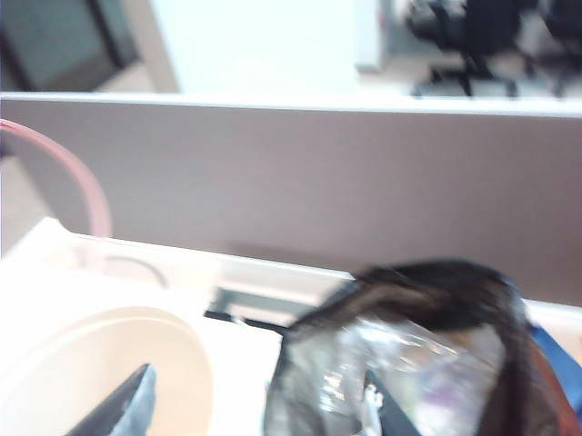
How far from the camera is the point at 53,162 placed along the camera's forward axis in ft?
2.61

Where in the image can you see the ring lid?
(88, 183)

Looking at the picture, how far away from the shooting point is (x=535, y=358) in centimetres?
25.6

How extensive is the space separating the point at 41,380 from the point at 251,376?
31.0cm

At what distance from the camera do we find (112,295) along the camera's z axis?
32.27 inches

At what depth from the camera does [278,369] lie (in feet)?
1.34

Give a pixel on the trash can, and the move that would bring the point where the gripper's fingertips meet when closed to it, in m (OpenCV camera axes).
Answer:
[101,372], offset (-0.206, 0.135, 0.362)

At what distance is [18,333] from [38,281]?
14.0cm

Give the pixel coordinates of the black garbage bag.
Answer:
(418, 355)

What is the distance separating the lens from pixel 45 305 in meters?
0.82

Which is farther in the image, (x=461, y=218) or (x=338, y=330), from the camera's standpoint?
(x=461, y=218)

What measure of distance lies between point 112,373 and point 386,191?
42.1cm

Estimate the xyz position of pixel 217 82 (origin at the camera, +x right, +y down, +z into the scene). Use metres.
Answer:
(-0.392, -0.673, 2.070)

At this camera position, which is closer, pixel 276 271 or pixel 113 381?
pixel 113 381

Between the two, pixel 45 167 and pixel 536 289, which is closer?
pixel 536 289

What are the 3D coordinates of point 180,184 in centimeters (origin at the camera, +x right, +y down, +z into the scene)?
(-20.3, -5.6, 72.7)

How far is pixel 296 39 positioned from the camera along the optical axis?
82.55 inches

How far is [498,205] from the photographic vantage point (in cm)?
56.1

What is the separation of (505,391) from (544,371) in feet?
0.09

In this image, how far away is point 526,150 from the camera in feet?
1.65
